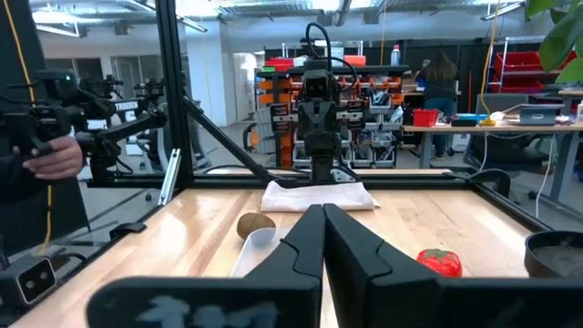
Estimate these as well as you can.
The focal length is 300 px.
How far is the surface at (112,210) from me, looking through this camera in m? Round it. ~2.6 meters
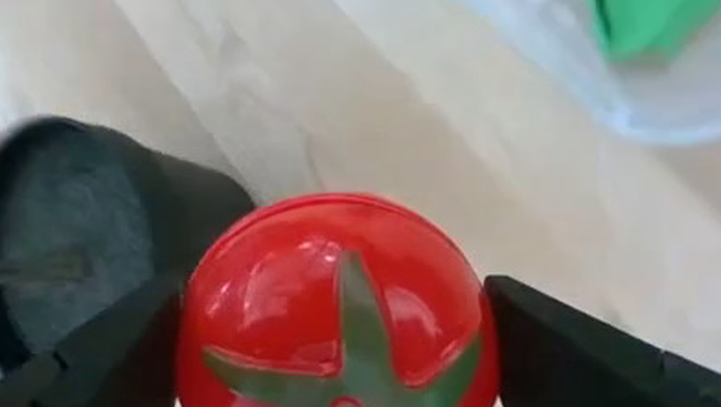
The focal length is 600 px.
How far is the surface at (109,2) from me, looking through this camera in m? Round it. ~0.3 meters
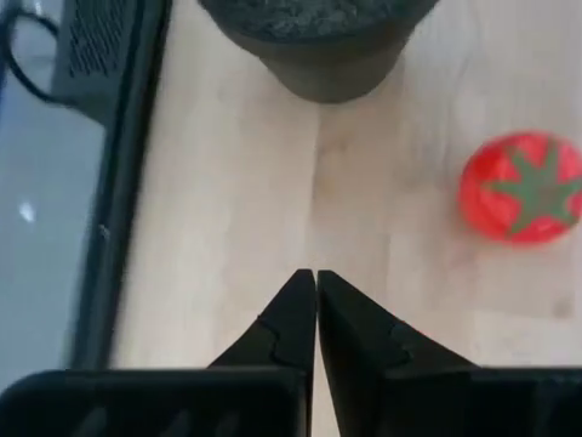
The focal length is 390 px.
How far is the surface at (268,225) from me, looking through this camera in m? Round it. ~0.2 meters
